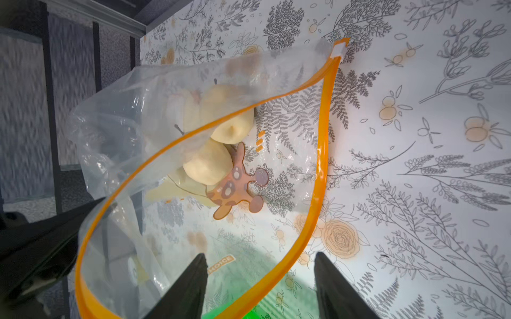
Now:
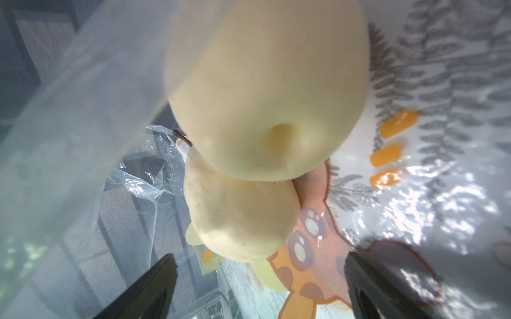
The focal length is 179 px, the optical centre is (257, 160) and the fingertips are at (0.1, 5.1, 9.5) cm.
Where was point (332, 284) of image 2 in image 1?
[241, 195]
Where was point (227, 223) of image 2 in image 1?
[207, 160]
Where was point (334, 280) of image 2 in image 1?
[242, 193]
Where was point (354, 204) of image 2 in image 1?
[253, 158]
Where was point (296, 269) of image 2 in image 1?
[224, 199]
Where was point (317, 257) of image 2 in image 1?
[236, 188]
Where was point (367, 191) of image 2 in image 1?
[255, 152]
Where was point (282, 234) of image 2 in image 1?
[226, 171]
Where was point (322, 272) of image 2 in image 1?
[238, 192]
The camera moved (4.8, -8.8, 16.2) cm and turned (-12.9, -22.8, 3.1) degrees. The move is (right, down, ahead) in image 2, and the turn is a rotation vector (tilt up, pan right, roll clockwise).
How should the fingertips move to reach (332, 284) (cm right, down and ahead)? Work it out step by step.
In image 1: (241, 195)
Lens distortion: small
Without the rotation = (241, 195) rotated by (12.9, 22.8, -3.1) degrees = (315, 153)
Shift in y = 153 - 284 = -131 px
Pixels from centre = 153 - 160 = -7 px
Depth = (focal length * move down - pixels from centre * move ahead) / shift = (179 * (-8.8) - (-7) * 16.2) / (-131) = (-1575.2 - (-113.4)) / (-131) = -1461.8 / (-131) = 11.2 cm
Right of the camera ~ 4.7 cm
Down from the camera ~ 7.2 cm
From the fingertips = (right, down, depth) - fingertips = (4.7, 7.2, 11.2) - (0.1, 5.1, 9.5) = (4.6, 2.1, 1.7) cm
If I closed now, would that point be between the fingertips? no
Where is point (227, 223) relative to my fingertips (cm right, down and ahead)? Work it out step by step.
In image 1: (207, 160)
Lens distortion: small
Without the rotation = (207, 160) rotated by (12.9, 22.8, -3.1) degrees = (278, 120)
Shift in y = 120 - 223 = -103 px
Pixels from centre = 120 - 160 = -40 px
Depth = (focal length * move down - pixels from centre * move ahead) / shift = (179 * (-8.8) - (-40) * 16.2) / (-103) = (-1575.2 - (-648)) / (-103) = -927.2 / (-103) = 9.0 cm
Right of the camera ~ -1.5 cm
Down from the camera ~ 3.0 cm
From the fingertips = (right, down, depth) - fingertips = (-1.5, 3.0, 9.0) - (0.1, 5.1, 9.5) = (-1.6, -2.1, -0.5) cm
If I closed now, would that point be between the fingertips? no
